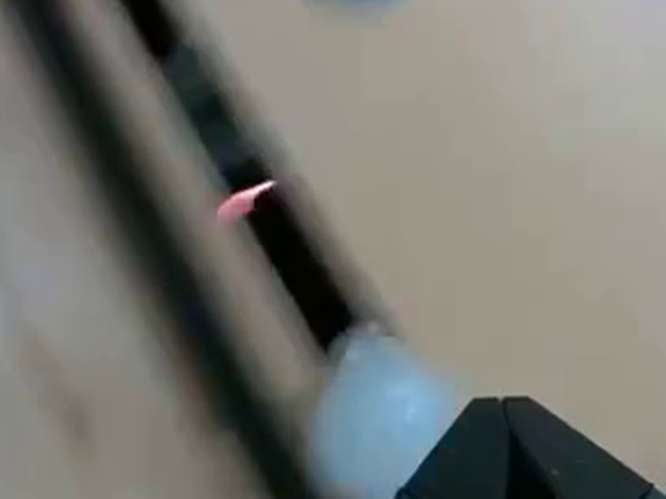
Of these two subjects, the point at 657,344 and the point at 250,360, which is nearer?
the point at 657,344

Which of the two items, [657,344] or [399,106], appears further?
[399,106]

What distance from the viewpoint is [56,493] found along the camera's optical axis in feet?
1.223

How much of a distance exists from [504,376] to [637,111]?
0.196 m

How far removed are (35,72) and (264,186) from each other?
19.5 cm

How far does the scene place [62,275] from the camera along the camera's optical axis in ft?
1.448

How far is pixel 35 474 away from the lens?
0.380 m

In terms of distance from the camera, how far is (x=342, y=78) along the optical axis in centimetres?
48.5

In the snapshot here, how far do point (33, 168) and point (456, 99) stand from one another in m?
0.261

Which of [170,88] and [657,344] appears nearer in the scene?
[657,344]

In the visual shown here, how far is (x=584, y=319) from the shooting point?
371 millimetres

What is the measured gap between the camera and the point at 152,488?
367 millimetres

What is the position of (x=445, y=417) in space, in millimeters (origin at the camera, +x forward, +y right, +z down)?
(353, 55, 81)

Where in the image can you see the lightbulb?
[371, 406]

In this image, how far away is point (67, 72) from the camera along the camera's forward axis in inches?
20.56

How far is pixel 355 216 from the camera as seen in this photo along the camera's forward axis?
0.427 metres

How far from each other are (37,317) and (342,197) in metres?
0.177

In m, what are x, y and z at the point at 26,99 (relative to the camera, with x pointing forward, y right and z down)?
(0.522, -0.193, -0.095)
